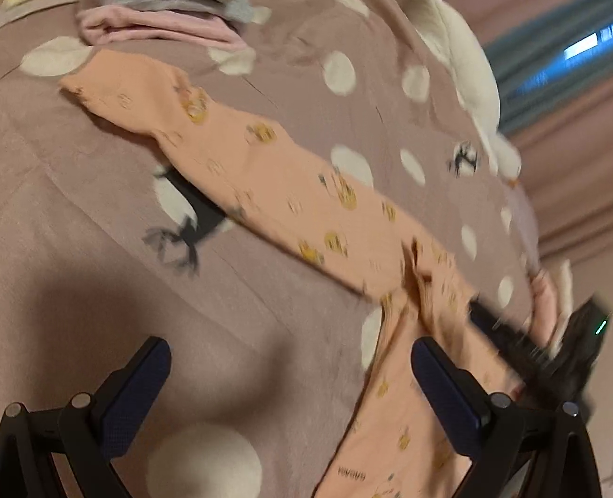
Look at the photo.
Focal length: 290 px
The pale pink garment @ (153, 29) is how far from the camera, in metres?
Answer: 0.188
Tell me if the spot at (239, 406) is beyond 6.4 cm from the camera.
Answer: Yes
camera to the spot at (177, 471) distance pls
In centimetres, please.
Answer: 10.4
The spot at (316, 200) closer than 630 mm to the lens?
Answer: Yes
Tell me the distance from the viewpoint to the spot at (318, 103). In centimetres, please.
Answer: 33.0
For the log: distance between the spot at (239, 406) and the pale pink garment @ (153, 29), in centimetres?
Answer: 32.8
